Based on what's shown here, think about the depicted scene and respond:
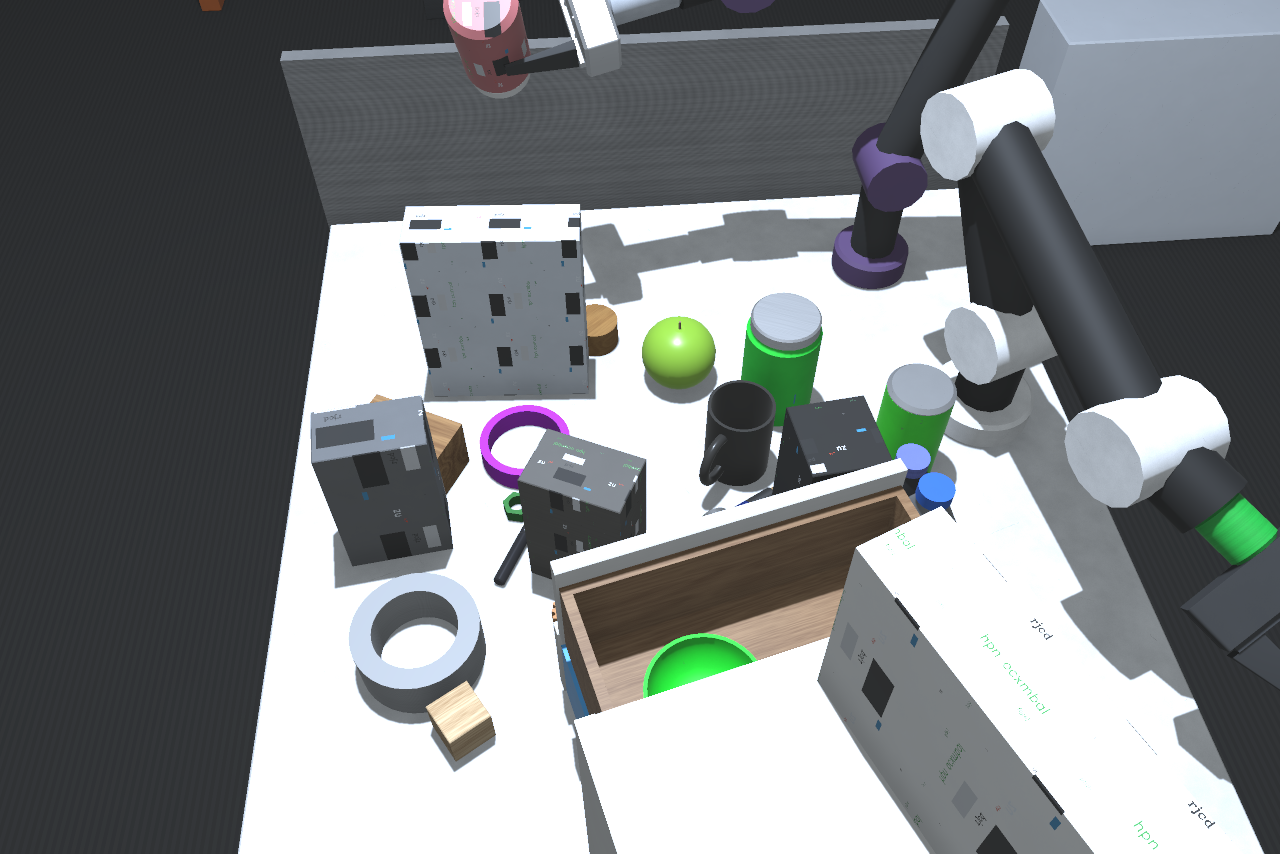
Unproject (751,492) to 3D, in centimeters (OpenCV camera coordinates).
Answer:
(11.4, 6.7, 107.2)

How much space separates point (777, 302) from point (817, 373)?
0.148m

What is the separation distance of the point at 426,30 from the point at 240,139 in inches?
28.73

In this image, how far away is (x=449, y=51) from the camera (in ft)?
3.937

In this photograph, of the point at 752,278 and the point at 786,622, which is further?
the point at 752,278

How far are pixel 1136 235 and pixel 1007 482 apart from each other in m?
1.886

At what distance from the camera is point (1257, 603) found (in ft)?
2.567

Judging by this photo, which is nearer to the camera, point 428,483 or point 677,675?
point 677,675

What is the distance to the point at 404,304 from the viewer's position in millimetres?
1246

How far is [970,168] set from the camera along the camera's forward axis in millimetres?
942

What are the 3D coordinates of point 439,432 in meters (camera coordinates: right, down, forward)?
(-0.199, 0.005, 1.044)

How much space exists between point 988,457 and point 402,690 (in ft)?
2.078

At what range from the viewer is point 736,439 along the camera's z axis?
1019 millimetres

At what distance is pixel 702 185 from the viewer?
137.6 centimetres

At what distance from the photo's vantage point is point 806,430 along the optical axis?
0.871 meters

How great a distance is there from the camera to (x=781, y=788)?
0.623 metres

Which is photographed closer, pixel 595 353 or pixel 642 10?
pixel 642 10
